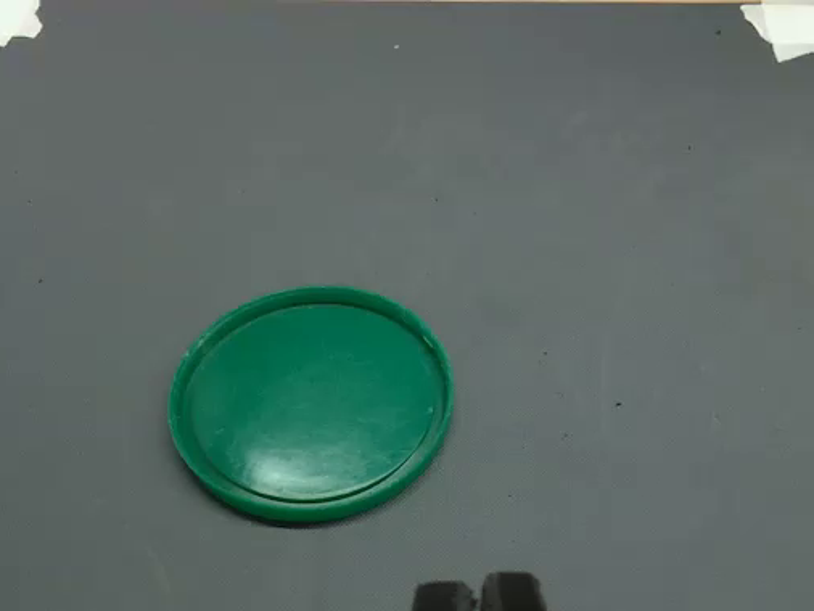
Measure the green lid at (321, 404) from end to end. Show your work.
True size ≈ 8.5 cm
Edges: (169, 404), (451, 404)
Size in the image = 451 − 169 = 282 px
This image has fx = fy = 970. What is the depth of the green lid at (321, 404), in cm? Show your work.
Depth = focal length × true size ÷ size in the image = 970 × 8.5 ÷ 282 = 29.2 cm
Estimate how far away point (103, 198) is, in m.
0.371
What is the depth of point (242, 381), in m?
0.307
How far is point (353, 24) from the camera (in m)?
0.435
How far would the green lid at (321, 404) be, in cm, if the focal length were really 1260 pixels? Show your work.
Depth = focal length × true size ÷ size in the image = 1260 × 8.5 ÷ 282 = 38.0 cm
